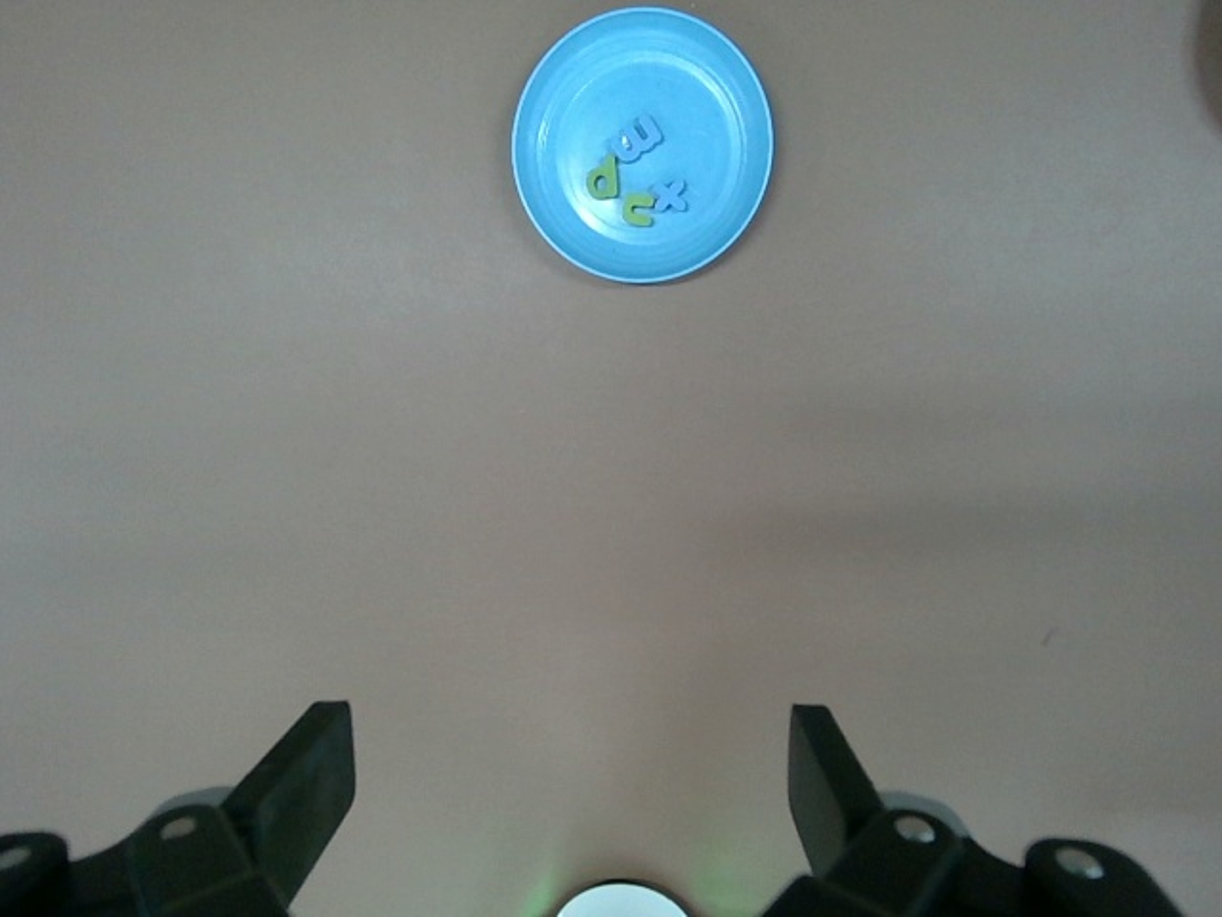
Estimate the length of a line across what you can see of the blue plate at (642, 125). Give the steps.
Physical span ≈ 20.0 cm
Edges: (512, 145), (772, 145)
Span in the image = 772 - 512 = 260 px
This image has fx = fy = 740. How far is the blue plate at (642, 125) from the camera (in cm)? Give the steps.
Depth = focal length × physical span / span in the image = 740 × 20.0 / 260 = 56.9 cm
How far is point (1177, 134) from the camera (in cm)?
56.1
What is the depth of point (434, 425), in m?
0.640
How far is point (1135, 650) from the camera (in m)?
0.641
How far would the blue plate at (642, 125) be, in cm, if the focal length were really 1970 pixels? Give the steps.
Depth = focal length × physical span / span in the image = 1970 × 20.0 / 260 = 151.5 cm
